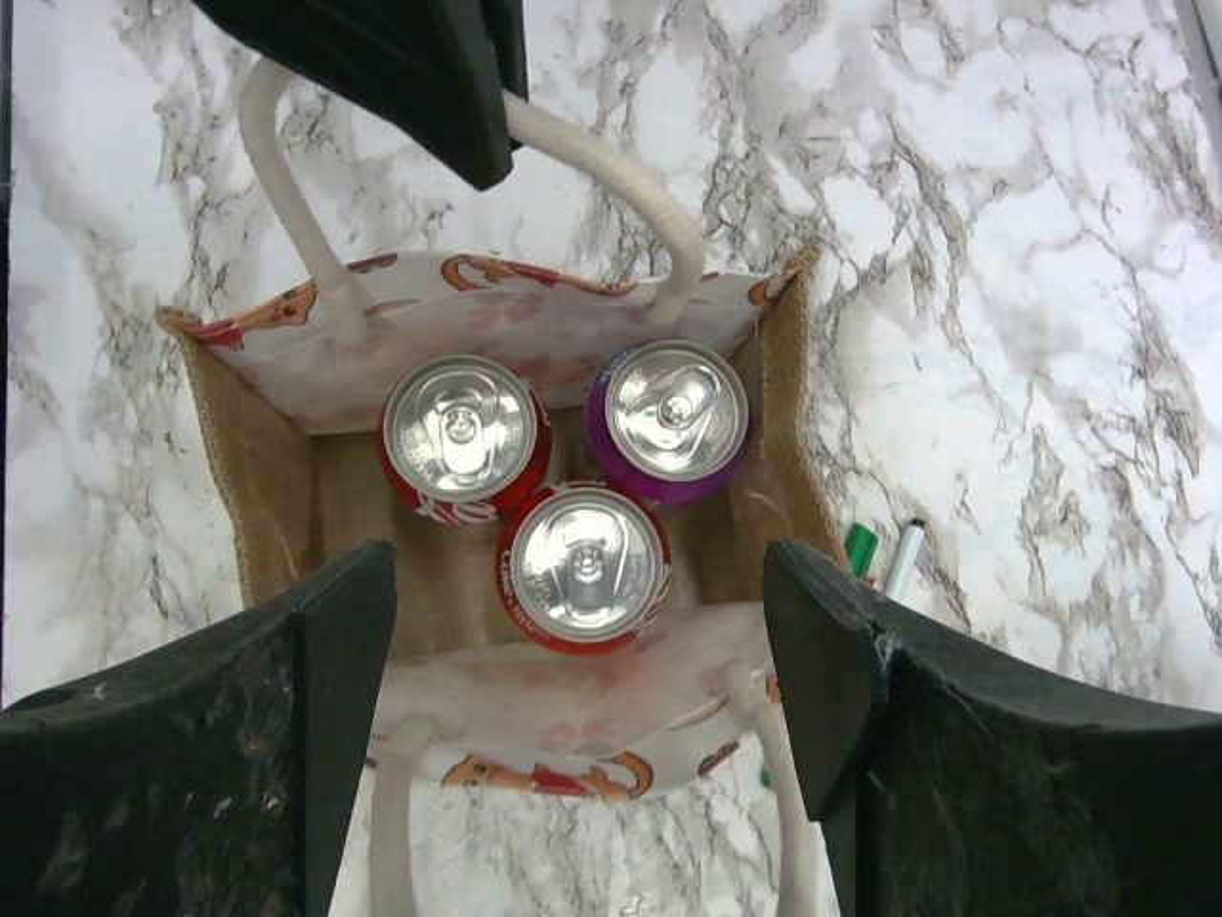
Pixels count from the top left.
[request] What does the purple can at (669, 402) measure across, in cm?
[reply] 6.0
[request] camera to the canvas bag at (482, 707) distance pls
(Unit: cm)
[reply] 28.3
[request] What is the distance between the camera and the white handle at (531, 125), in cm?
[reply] 18.6
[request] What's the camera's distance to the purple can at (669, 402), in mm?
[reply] 280
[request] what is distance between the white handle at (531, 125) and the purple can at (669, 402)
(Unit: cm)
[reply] 11.9
